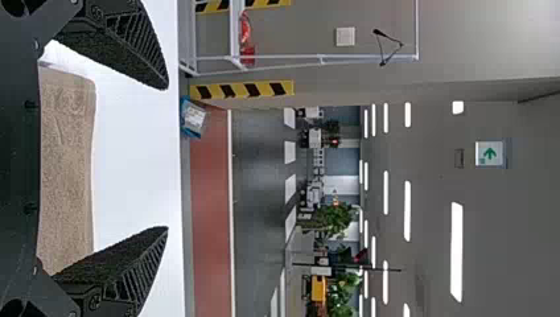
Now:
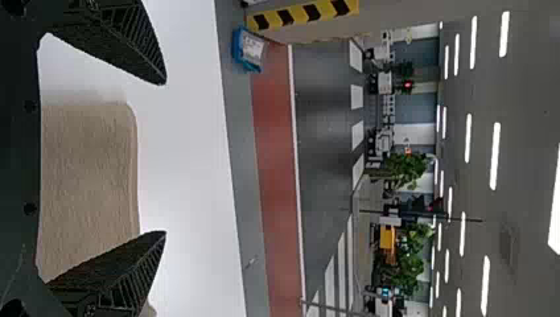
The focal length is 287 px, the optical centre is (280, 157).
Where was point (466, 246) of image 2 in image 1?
[389, 295]
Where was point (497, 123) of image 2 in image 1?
[407, 181]
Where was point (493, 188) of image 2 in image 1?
[407, 239]
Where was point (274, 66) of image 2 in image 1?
[214, 130]
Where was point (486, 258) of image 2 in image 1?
[406, 306]
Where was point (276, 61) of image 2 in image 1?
[216, 125]
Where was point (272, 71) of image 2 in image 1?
[212, 135]
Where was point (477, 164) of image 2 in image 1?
[394, 217]
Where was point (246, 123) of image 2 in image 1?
[182, 186]
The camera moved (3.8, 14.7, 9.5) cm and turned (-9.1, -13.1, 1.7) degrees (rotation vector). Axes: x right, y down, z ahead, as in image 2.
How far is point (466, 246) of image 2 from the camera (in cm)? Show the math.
In image 1: (389, 295)
Lens distortion: small
Without the rotation = (389, 295) rotated by (9.1, 13.1, -1.7) degrees = (466, 251)
Disparity in y = 251 − 246 = 5 px, too small to triangulate
Depth ≈ 735.6 cm
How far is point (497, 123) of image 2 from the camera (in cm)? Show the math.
In image 1: (407, 181)
Lens distortion: small
Without the rotation = (407, 181) rotated by (9.1, 13.1, -1.7) degrees = (496, 130)
Disparity in y = 130 − 123 = 7 px, too small to triangulate
Depth ≈ 523.9 cm
